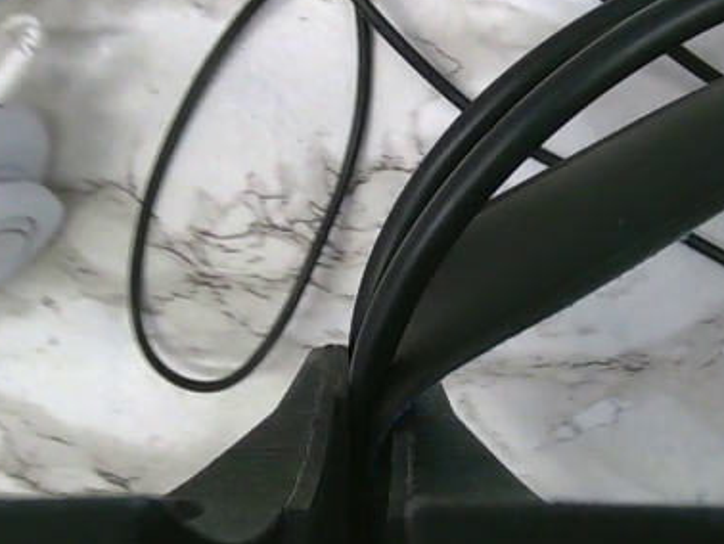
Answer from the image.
How far away does point (x=288, y=510) sit from the point where this was shot? A rough figure will do. Reply in plain English.

I'd estimate 7 centimeters.

Need the camera-distance difference: point (x=338, y=431) minus point (x=290, y=518). A rough figure will do. Reply in plain English.

Point (x=338, y=431) sits 3 centimeters further back.

Next: point (x=249, y=489) or point (x=353, y=424), which is closer to the camera? Reply in plain English.

Should be point (x=249, y=489).

Quick one: point (x=207, y=456) or point (x=602, y=483), which is farther out from the camera? Reply in plain English.

point (x=207, y=456)

